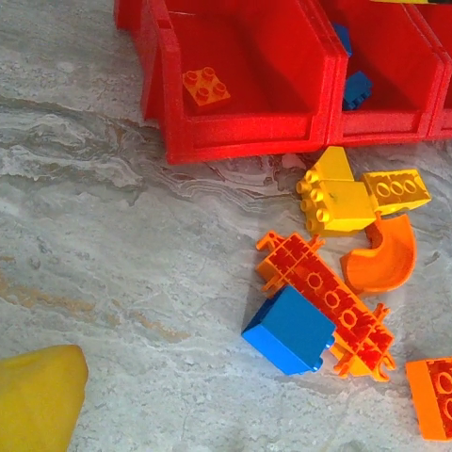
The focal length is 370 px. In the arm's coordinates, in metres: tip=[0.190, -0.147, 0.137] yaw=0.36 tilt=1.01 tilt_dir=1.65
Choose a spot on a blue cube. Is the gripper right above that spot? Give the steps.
Blue cube: pixel (287, 330)
Where the gripper would land: (173, 398)
Gap right in the picture ≈ 0.053 m
Gap up in the picture ≈ 0.035 m
Picture right, in the arm's axes = (cos(yaw), sin(yaw)) = (cos(0.36), sin(0.36)) = (0.936, 0.352)
Picture up, in the arm's axes = (-sin(yaw), cos(yaw)) = (-0.352, 0.936)
Move = gap right × picture right + gap up × picture up = 0.053 × (0.936, 0.352) + 0.035 × (-0.352, 0.936) = (0.037, 0.051) m
Goal = tip + move = (0.190, -0.147) + (0.037, 0.051) = (0.227, -0.096) m
Length of the move = √(0.037² + 0.051²) = 0.063 m
Lined up (within 0.02 m)? 0.063 ≥ 0.02, so no
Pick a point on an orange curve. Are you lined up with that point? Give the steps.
Orange curve: pixel (383, 257)
Where the gripper would land: (173, 398)
Gap right in the picture ≈ 0.145 m
Gap up in the picture ≈ 0.100 m
Picture right, in the arm's axes = (cos(yaw), sin(yaw)) = (cos(0.36), sin(0.36)) = (0.936, 0.352)
Picture up, in the arm's axes = (-sin(yaw), cos(yaw)) = (-0.352, 0.936)
Move = gap right × picture right + gap up × picture up = 0.145 × (0.936, 0.352) + 0.100 × (-0.352, 0.936) = (0.101, 0.145) m
Goal = tip + move = (0.190, -0.147) + (0.101, 0.145) = (0.291, -0.002) m
Length of the move = √(0.101² + 0.145²) = 0.177 m
Lined up (within 0.02 m)? 0.177 ≥ 0.02, so no
